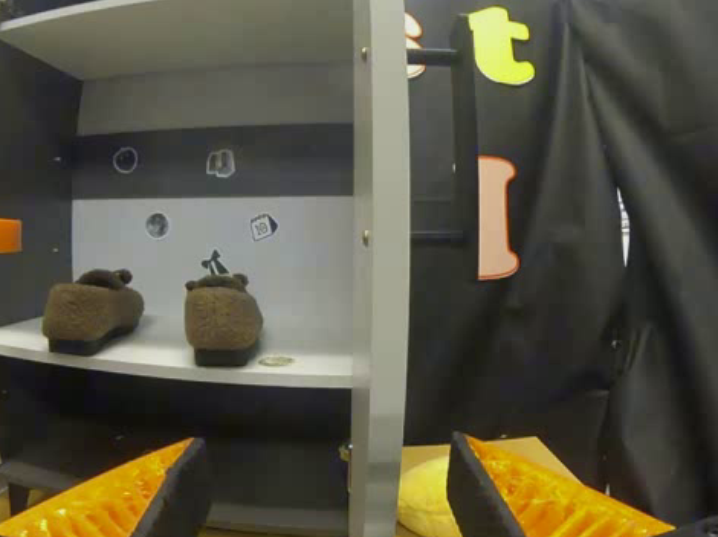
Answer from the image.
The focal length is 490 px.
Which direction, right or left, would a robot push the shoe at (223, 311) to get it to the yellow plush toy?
right

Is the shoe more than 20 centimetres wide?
no

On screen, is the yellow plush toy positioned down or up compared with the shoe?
down

